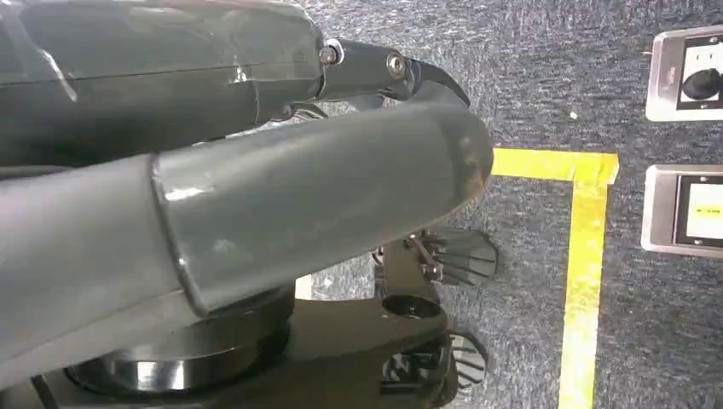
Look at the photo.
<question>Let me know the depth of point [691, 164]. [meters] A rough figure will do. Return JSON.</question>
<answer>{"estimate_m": 0.48}</answer>
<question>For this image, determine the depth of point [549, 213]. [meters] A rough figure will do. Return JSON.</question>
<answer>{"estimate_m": 0.57}</answer>
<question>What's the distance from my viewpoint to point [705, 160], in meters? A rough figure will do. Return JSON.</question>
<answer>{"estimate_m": 0.47}</answer>
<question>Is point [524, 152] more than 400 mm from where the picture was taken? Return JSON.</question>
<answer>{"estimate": true}</answer>
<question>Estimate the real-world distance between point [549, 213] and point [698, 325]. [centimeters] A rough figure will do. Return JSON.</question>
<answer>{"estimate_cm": 23}</answer>
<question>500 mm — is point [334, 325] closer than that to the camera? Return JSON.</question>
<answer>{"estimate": true}</answer>
